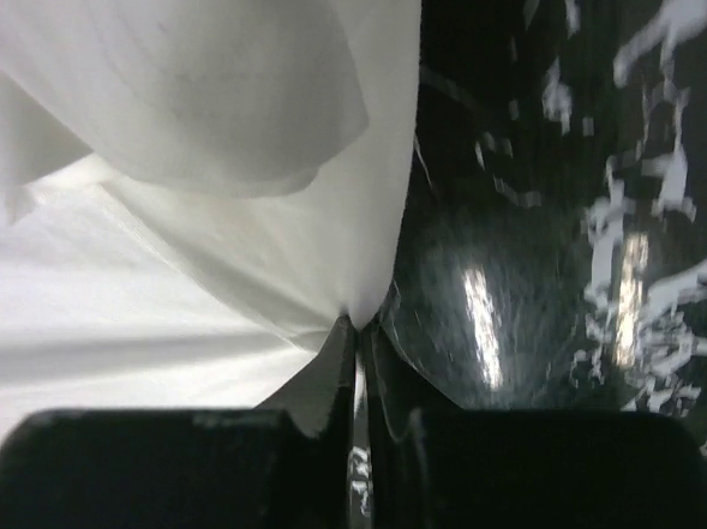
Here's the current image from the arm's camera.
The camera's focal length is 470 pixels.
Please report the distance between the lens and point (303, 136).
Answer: 11.0 centimetres.
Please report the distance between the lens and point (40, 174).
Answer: 12.0 centimetres.
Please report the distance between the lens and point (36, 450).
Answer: 3.3 centimetres.
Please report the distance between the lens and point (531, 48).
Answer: 9.4 centimetres.
